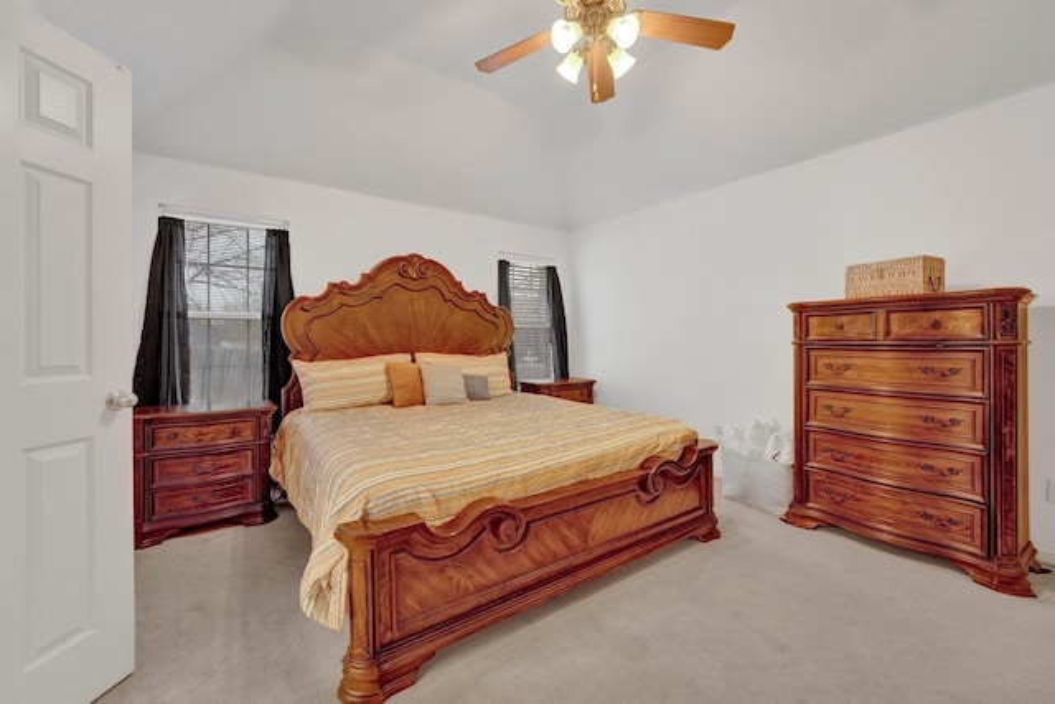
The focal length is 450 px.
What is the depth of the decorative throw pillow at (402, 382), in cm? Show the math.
Endpoints: (405, 362), (405, 407)
Real span: about 33.8 cm
Apparent span = 407 - 362 = 45 px
Distance = focal length * real span / apparent span = 450 * 33.8 / 45 = 338.0 cm
